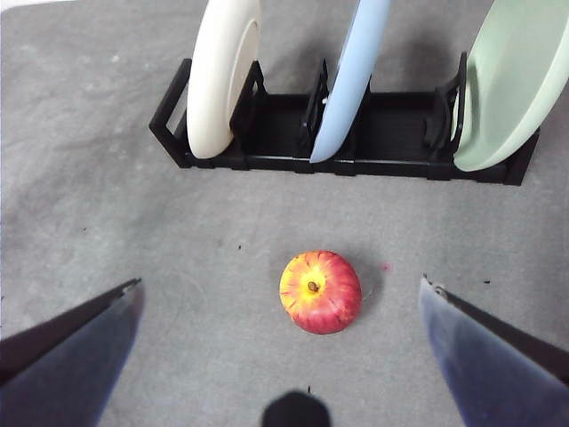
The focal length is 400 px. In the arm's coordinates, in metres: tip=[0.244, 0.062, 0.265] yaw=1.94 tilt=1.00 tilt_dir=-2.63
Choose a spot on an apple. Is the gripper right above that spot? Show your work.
Apple: pixel (320, 291)
Going straight down, the gripper lands at: (354, 415)
Gap right in the image ≈ -0.016 m
Gap up in the image ≈ 0.084 m
Image right, in the arm's axes = (cos(yaw), sin(yaw)) = (cos(1.94), sin(1.94)) = (-0.361, 0.933)
Image up, in the arm's axes = (-sin(yaw), cos(yaw)) = (-0.933, -0.361)
Move = gap right * image right + gap up * image up = -0.016 * (-0.361, 0.933) + 0.084 * (-0.933, -0.361) = (-0.073, -0.045) m
Target = tip + move = (0.244, 0.062) + (-0.073, -0.045) = (0.171, 0.017) m
Length of the move = sqrt((-0.073)^2 + (-0.045)^2) = 0.086 m
Lined up (within 0.02 m)? 0.086 >= 0.02, so no
